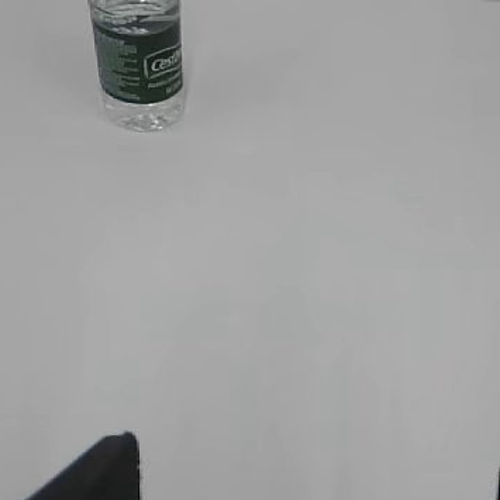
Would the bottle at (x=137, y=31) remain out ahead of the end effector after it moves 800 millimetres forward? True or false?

False

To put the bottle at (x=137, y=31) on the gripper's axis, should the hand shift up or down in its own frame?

Up

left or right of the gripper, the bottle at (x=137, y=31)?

left

